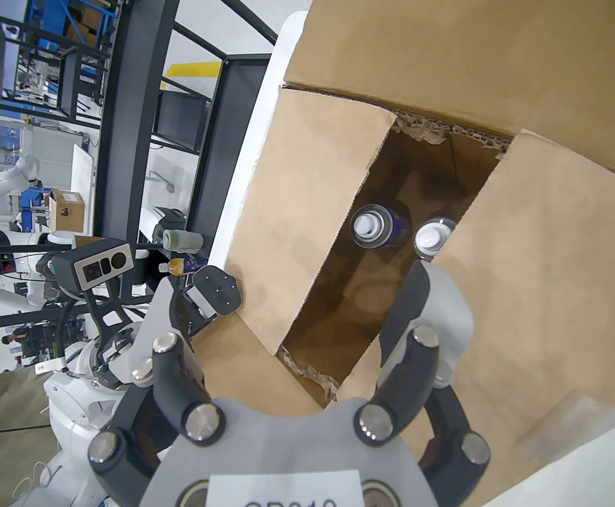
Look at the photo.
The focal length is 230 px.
[INFO] extra camera distance the point at 238,46 compared to the box near 297,193: 114.1 centimetres
[INFO] less depth (the can near 376,225 vs the point at 201,189): The can near 376,225
[INFO] the point at 517,307 camera depth: 12.2 centimetres
